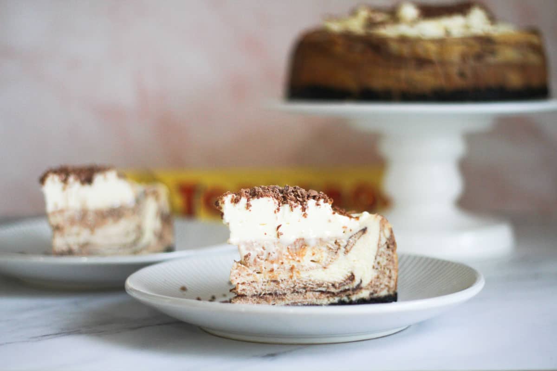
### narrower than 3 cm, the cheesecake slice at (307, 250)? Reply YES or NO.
NO

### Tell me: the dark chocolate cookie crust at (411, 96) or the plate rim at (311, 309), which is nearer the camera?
The plate rim

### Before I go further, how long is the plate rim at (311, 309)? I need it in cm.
~19.0 cm

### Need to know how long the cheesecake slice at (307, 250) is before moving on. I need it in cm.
~11.1 cm

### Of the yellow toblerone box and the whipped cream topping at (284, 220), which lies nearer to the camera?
The whipped cream topping

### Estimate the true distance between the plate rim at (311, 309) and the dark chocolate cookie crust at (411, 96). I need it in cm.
~33.9 cm

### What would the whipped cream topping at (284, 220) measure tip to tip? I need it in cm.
~8.4 cm

